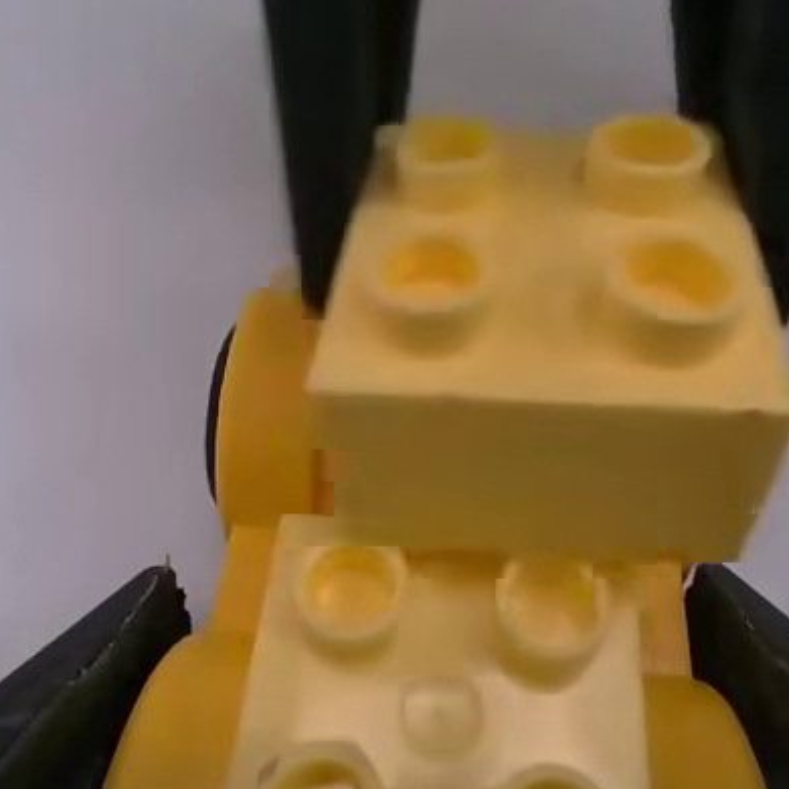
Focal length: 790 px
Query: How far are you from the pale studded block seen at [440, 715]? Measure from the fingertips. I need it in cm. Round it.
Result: 3
